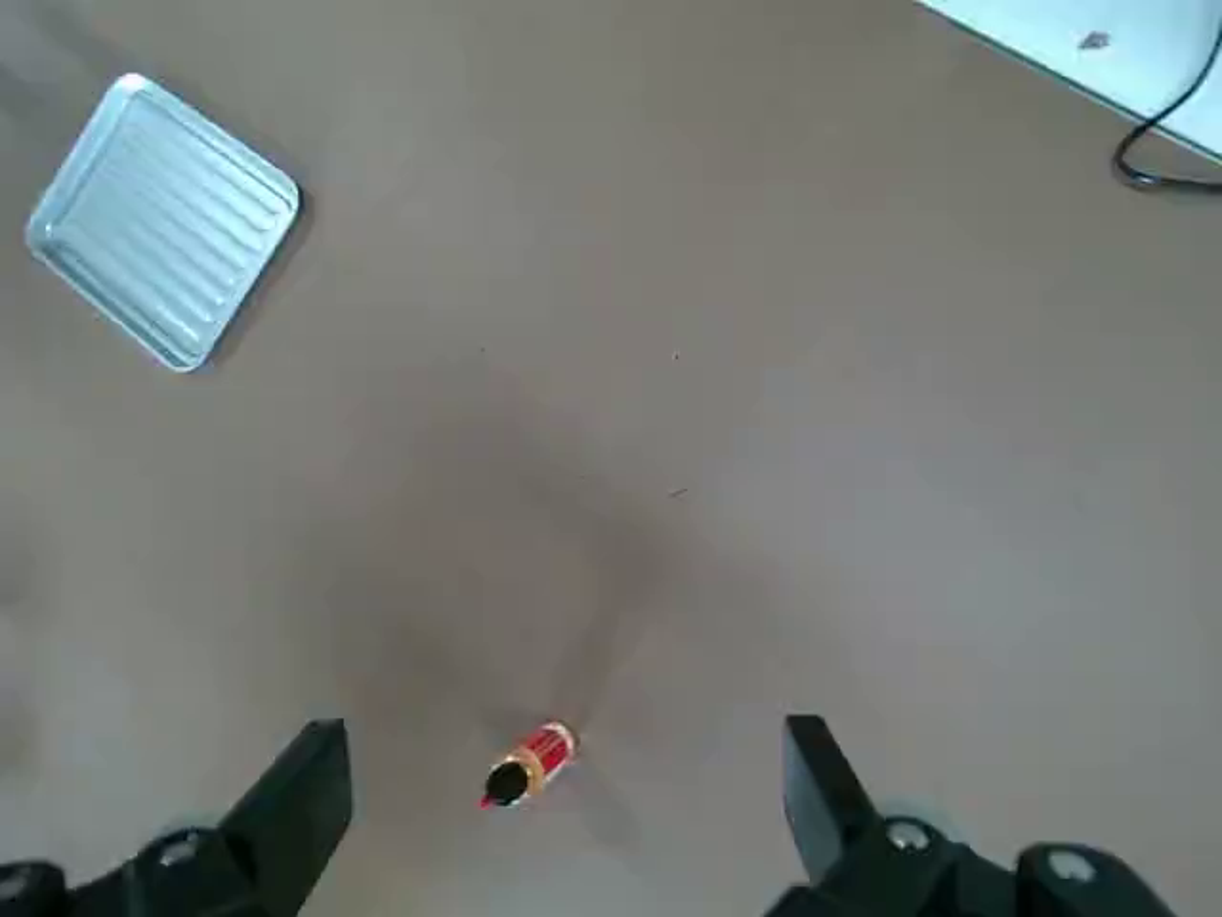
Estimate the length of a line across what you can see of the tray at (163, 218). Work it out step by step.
Actual size ≈ 20.1 cm
Edge pixels: (99, 310), (220, 128)
Size in pixels = √((220 - 99)² + (310 - 128)²) = 219 px
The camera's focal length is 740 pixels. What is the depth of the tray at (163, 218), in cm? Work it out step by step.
Depth = focal length · actual size / size in pixels = 740 · 20.1 / 219 = 67.9 cm
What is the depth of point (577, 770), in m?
0.541
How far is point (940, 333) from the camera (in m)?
0.506
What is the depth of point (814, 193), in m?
0.536
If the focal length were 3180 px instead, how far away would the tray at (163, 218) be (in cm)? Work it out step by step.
Depth = focal length · actual size / size in pixels = 3180 · 20.1 / 219 = 291.9 cm
